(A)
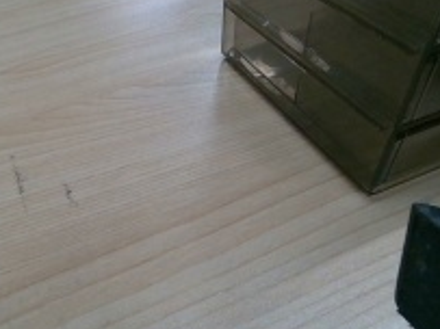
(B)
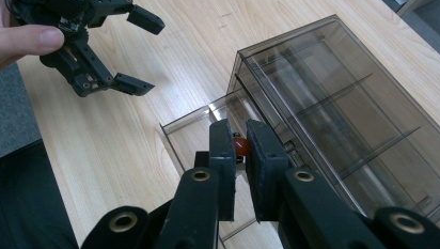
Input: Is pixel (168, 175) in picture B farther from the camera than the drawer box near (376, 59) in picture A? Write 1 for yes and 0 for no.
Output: 1
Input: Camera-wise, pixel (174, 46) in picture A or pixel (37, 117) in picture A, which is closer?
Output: Pixel (37, 117) in picture A.
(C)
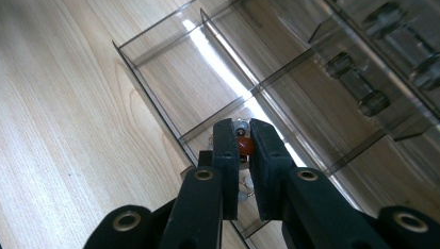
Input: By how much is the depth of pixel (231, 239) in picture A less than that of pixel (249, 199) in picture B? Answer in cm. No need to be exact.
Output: 8 centimetres.
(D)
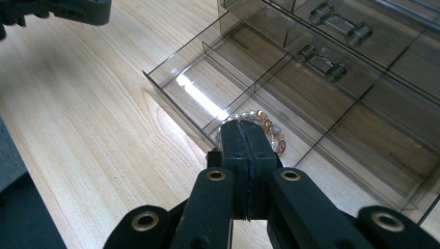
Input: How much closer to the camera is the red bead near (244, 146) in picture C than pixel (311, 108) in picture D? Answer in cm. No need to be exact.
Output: 11 centimetres.
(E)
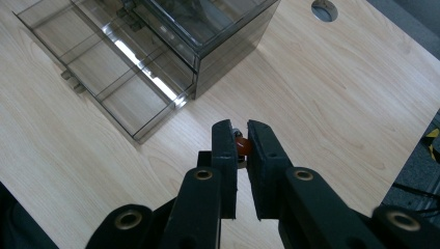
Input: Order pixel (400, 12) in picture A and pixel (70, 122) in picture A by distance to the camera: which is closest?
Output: Pixel (400, 12) in picture A.
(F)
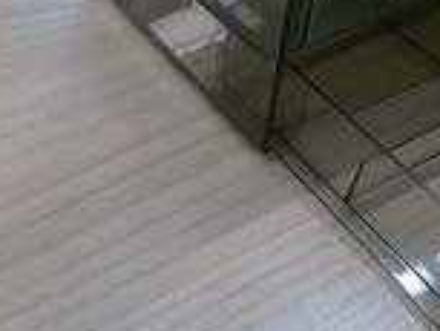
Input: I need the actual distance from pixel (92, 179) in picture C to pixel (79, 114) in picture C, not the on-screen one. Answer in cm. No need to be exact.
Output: Around 5 centimetres.
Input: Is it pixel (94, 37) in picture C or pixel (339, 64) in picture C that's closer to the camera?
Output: Pixel (339, 64) in picture C.
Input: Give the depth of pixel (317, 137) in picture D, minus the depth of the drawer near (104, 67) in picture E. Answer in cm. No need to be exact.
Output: -11 centimetres.
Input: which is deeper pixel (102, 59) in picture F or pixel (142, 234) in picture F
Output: Pixel (102, 59) in picture F.
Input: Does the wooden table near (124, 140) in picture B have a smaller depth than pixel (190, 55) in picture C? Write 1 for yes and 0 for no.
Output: 0
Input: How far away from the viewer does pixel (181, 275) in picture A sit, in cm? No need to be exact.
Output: Around 19 centimetres.
